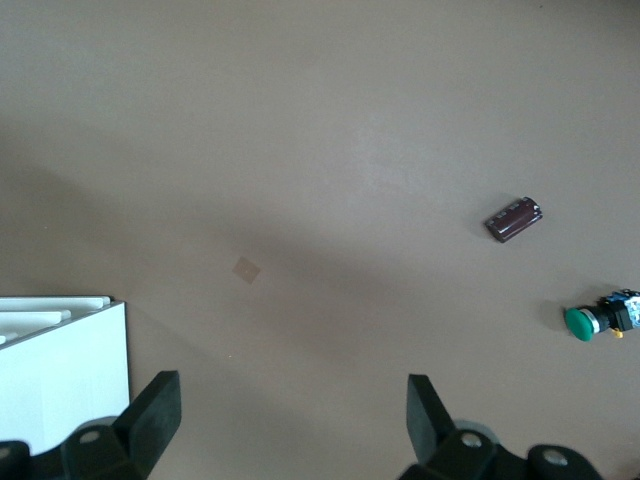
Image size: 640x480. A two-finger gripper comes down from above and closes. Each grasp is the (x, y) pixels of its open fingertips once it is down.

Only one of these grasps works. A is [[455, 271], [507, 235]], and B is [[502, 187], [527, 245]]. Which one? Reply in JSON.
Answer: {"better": "B", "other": "finger_hits_object"}

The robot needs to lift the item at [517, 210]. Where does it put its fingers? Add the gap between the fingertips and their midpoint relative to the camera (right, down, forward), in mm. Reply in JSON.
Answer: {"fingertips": [[498, 201], [523, 237]], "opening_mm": 51, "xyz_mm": [217, -26, 443]}

